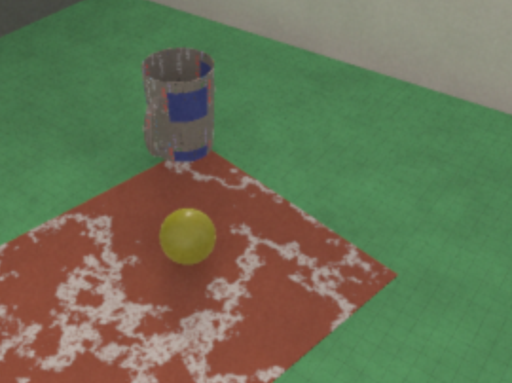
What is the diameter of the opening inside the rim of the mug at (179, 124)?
~82 mm

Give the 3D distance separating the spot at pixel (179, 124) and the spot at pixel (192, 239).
~180 mm

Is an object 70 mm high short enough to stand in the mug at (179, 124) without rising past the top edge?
yes

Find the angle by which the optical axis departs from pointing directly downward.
~50°

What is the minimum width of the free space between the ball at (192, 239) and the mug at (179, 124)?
~106 mm

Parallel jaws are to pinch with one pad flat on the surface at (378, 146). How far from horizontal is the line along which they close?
~90°

